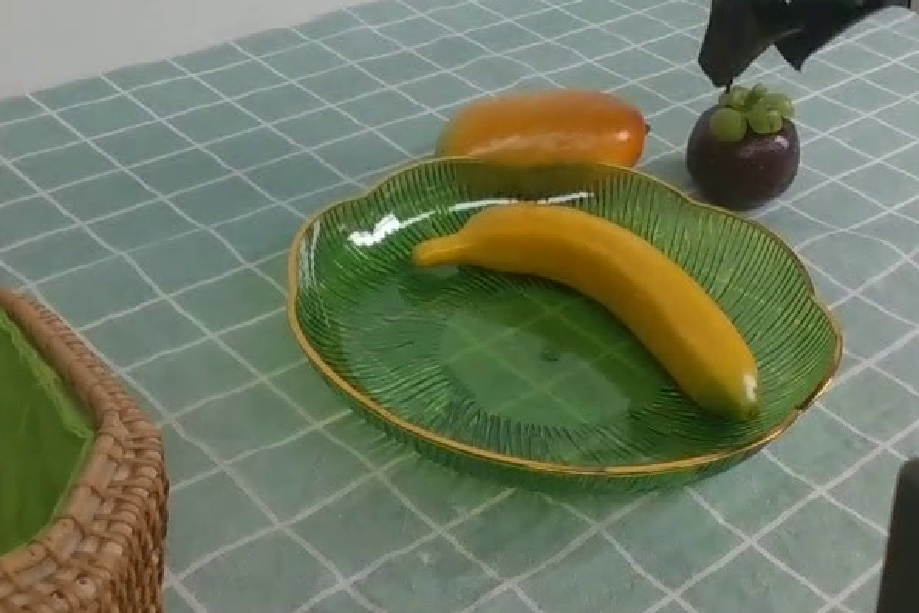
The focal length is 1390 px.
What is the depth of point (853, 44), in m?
1.035
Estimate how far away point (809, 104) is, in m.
0.935
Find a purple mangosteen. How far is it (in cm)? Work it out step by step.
Pixel: (746, 132)
Opposite edges: (686, 147), (799, 147)
Size in the image = 799 - 686 = 113 px
True size: about 6.2 cm
Distance from the camera = focal length * true size / size in the image = 1390 * 6.2 / 113 = 76.3 cm
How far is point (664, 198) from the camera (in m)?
0.726
